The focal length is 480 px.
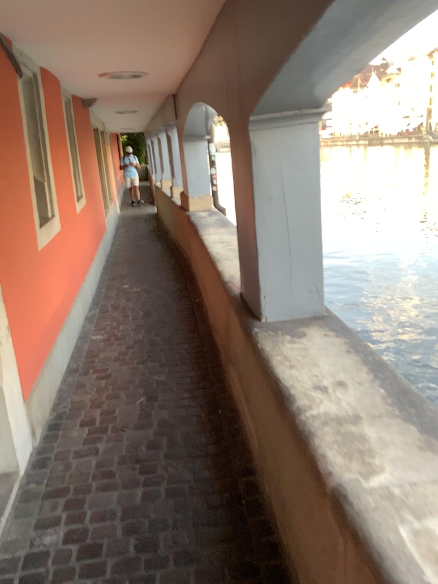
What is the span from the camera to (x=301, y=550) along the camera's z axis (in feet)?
4.59

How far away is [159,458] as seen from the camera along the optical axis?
2273 millimetres

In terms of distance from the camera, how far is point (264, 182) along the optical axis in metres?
1.98

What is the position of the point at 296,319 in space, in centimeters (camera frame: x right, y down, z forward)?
(34, 13, 214)

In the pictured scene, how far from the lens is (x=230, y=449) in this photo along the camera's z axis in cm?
231

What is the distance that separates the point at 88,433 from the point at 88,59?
2.28 metres

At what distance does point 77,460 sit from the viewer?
2289mm

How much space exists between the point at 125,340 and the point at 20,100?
1871mm

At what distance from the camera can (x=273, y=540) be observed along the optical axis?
175 cm

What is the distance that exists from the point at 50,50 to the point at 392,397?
8.40 ft

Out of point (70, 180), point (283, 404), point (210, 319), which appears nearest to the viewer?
point (283, 404)

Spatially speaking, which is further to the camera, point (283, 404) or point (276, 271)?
point (276, 271)

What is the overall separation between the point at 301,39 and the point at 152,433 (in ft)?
6.44

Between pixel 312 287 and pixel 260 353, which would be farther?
pixel 312 287

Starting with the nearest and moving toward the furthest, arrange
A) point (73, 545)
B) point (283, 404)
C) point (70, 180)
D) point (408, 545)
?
1. point (408, 545)
2. point (283, 404)
3. point (73, 545)
4. point (70, 180)

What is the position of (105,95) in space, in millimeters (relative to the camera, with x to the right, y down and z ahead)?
(-1169, -1978, 4859)

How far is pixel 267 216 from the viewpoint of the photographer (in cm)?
202

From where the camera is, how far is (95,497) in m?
2.04

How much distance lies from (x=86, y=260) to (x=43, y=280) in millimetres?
2109

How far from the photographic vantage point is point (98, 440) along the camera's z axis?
8.03 feet

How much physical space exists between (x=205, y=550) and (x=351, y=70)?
1.67 metres

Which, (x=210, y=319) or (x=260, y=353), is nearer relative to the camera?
(x=260, y=353)

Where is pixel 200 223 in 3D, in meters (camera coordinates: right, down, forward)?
(-0.19, -0.67, 4.80)
